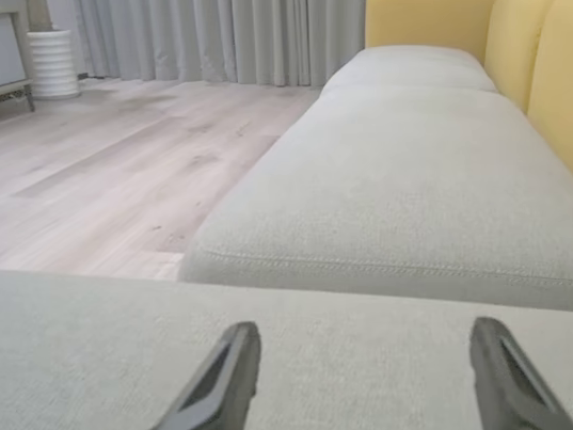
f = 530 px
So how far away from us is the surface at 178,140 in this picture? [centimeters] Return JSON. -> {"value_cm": 247.9}
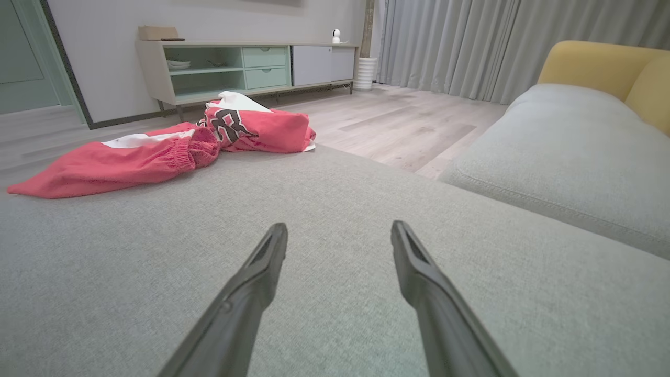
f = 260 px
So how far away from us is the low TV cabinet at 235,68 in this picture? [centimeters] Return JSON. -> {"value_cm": 189.1}
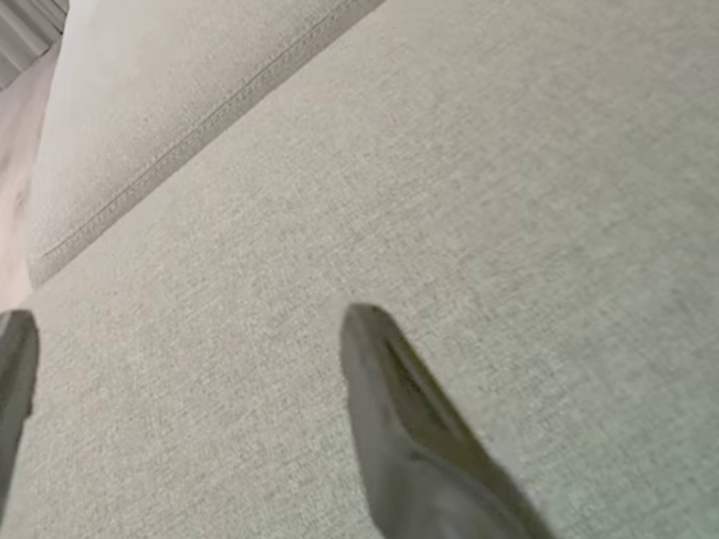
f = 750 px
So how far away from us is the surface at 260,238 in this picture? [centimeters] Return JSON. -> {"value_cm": 30.1}
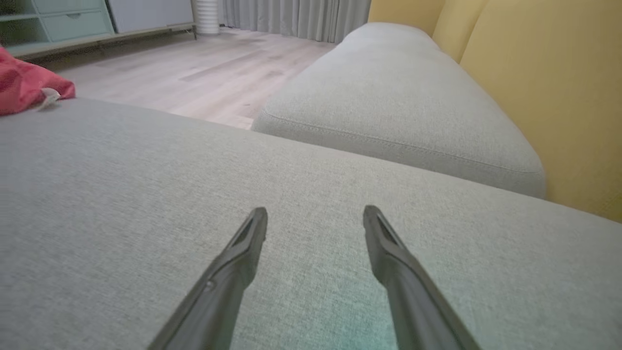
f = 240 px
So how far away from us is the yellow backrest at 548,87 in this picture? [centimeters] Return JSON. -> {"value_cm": 48.7}
